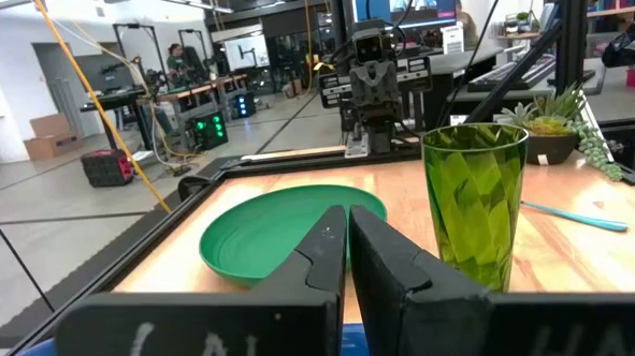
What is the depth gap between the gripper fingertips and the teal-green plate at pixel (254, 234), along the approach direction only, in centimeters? Roughly 35 cm.
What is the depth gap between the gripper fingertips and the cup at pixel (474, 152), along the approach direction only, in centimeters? Roughly 16 cm.
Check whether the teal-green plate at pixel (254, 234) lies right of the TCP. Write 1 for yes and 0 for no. 0
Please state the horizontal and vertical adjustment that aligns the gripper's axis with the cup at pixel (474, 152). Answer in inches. Right 5 in / down 1 in.
